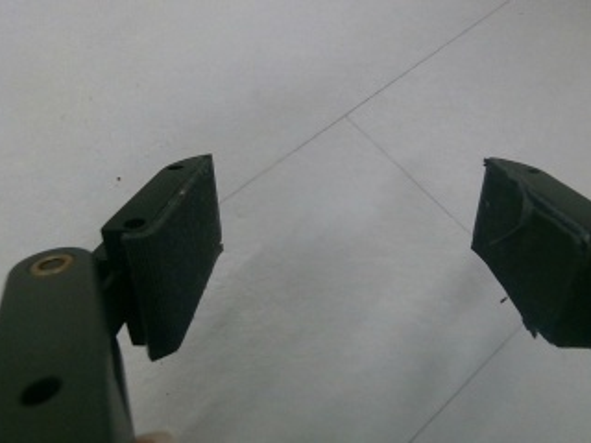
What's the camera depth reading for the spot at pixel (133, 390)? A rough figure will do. about 12 cm
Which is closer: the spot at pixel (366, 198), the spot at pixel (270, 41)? the spot at pixel (366, 198)
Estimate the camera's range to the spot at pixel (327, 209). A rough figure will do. about 14 cm
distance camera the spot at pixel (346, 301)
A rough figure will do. about 12 cm
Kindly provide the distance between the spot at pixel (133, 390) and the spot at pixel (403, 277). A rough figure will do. about 9 cm
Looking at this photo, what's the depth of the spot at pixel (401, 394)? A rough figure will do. about 11 cm
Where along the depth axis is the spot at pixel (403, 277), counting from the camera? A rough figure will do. about 13 cm
